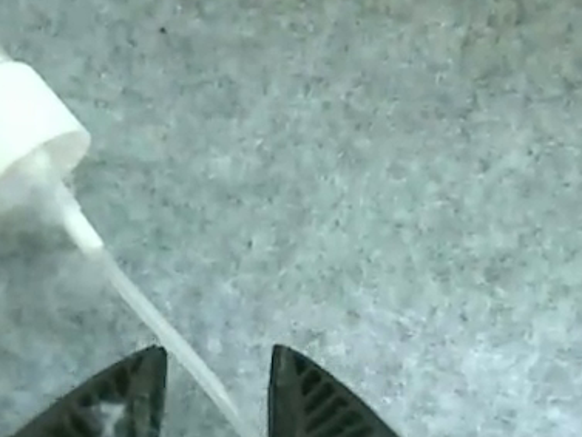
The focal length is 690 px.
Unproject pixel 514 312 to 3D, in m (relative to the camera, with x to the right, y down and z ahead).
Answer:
(0.048, 0.020, 0.155)

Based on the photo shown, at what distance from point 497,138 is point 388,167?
0.027m

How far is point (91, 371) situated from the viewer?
131 mm

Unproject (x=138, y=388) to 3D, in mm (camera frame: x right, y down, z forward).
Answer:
(-24, 26, 105)

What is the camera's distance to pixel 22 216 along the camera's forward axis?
0.439 feet

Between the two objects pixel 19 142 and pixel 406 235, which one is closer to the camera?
pixel 19 142

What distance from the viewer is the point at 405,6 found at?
163mm

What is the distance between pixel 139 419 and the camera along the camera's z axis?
103 mm

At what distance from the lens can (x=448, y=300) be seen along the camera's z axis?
15.3cm

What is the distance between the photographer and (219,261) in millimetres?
142

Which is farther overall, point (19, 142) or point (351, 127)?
point (351, 127)

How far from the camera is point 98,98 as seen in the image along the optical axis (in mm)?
142

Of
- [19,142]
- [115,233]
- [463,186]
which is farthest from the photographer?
[463,186]

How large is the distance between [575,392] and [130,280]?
98 millimetres

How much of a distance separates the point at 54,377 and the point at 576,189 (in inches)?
4.75

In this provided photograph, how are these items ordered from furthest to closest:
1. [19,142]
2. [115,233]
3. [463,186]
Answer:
[463,186], [115,233], [19,142]

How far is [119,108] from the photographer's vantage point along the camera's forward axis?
0.470 ft

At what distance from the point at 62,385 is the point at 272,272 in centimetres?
4.7

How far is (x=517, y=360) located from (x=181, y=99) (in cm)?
9.1

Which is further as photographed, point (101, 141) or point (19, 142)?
point (101, 141)

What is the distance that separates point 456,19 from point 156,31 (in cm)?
6.9

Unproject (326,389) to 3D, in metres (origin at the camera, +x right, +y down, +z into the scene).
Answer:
(0.006, 0.028, 0.113)

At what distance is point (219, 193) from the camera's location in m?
0.145
